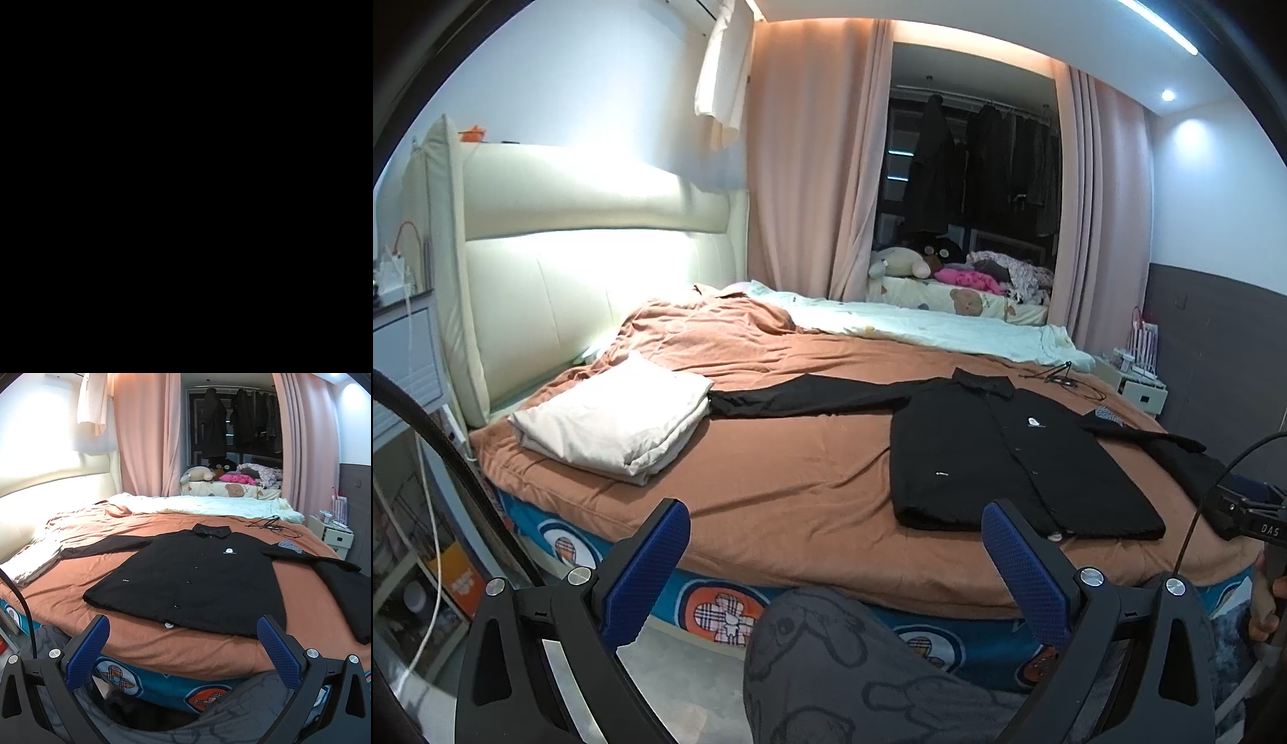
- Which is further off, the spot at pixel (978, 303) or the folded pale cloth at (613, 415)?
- The spot at pixel (978, 303) is the more distant one.
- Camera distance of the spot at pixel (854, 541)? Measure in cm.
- 40.1 cm.
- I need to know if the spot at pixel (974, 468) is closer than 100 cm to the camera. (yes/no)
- yes
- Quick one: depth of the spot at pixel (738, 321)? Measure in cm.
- Its depth is about 118.9 cm.
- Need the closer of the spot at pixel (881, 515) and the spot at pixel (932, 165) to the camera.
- the spot at pixel (881, 515)
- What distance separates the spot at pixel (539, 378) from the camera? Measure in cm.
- Estimated at 67.9 cm.
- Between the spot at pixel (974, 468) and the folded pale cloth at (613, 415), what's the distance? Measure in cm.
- Estimated: 64.0 cm.
